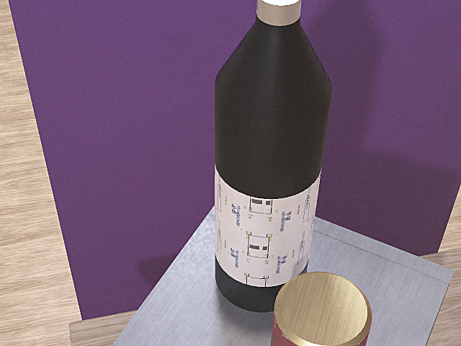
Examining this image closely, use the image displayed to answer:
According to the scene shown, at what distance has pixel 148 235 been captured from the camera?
135.8cm

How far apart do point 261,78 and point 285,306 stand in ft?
0.570

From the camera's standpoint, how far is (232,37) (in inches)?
42.97

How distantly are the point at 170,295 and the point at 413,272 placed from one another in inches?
9.35

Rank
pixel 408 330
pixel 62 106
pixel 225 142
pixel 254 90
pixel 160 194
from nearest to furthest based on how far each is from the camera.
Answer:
pixel 254 90 < pixel 225 142 < pixel 408 330 < pixel 62 106 < pixel 160 194

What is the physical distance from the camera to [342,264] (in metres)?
0.726

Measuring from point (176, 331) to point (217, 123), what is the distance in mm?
215

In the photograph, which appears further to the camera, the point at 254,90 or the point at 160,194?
the point at 160,194

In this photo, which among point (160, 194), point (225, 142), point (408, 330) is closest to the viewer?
point (225, 142)

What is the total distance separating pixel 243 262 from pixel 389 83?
0.684 m

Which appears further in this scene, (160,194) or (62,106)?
(160,194)

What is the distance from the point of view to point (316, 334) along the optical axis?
1.778ft

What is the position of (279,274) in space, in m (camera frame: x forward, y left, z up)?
(0.648, -0.043, -0.089)

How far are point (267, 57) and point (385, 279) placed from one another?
11.91 inches

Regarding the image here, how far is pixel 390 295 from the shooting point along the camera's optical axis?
2.300 ft

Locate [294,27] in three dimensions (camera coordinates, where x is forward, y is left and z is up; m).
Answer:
(0.502, -0.044, 0.099)

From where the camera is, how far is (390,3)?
111.7 cm

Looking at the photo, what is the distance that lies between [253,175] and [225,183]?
0.114ft

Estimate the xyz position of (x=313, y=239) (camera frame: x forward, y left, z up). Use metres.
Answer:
(0.748, -0.084, -0.067)

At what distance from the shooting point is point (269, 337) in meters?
0.667

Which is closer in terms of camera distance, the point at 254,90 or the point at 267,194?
the point at 254,90

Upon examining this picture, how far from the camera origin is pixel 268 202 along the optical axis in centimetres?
57.8

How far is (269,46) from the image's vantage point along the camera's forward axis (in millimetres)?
505
